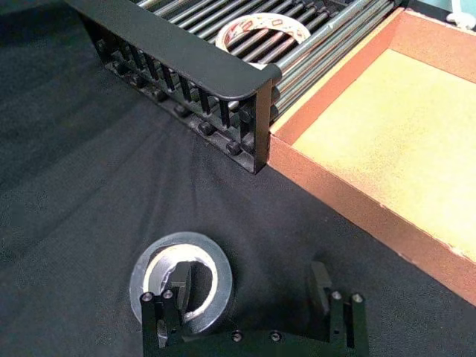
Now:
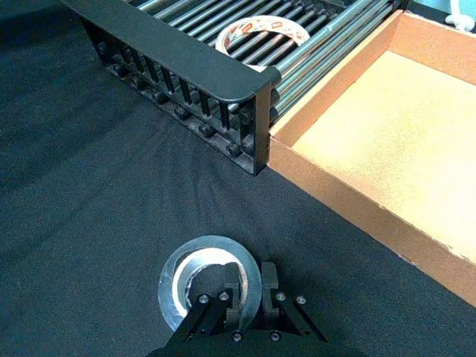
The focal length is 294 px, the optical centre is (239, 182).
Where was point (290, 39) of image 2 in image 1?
[290, 36]
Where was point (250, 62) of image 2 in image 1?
[250, 60]
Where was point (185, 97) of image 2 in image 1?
[185, 94]
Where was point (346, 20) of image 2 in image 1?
[346, 18]
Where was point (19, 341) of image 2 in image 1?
[17, 340]
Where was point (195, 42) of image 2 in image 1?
[195, 39]
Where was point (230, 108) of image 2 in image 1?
[230, 106]
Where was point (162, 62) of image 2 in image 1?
[162, 60]
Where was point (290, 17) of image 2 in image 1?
[290, 15]
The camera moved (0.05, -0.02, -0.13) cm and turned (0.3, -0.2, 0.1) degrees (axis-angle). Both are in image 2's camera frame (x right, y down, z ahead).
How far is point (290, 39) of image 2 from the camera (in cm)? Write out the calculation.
Match in image 1: (290, 36)
Lens distortion: small
Corrected for the turn = (290, 36) rotated by (-0.3, 0.2, -0.1) degrees = (291, 38)
Disparity in x = 291 - 290 = 1 px, too small to triangulate
Estimated depth ≈ 30.9 cm
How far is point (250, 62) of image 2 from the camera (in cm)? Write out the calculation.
Match in image 1: (250, 60)
Lens distortion: small
Corrected for the turn = (250, 60) rotated by (-0.3, 0.2, -0.1) degrees = (251, 62)
Disparity in x = 251 - 250 = 1 px, too small to triangulate
Estimated depth ≈ 28.9 cm
